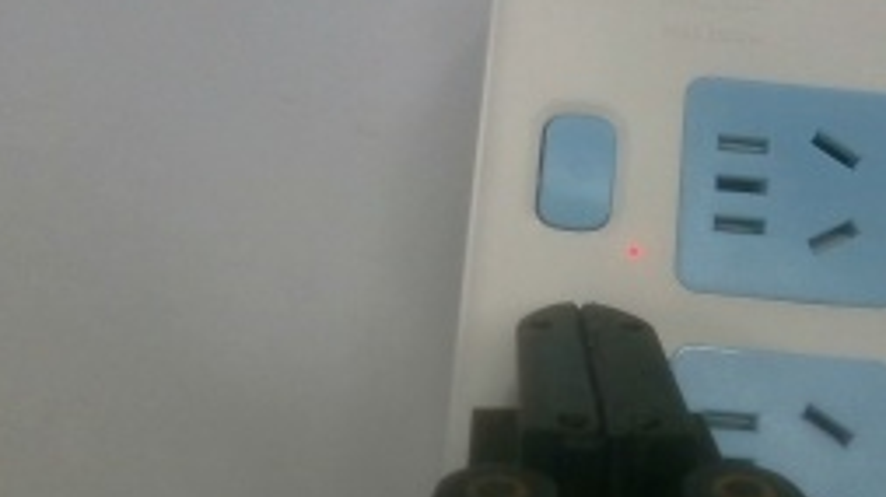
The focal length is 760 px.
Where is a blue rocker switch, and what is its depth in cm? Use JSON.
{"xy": [576, 166], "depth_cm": 11.6}
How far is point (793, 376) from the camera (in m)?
0.11
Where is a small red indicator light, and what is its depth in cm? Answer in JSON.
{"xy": [635, 250], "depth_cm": 11.4}
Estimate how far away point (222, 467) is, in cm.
13.8
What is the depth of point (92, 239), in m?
0.14
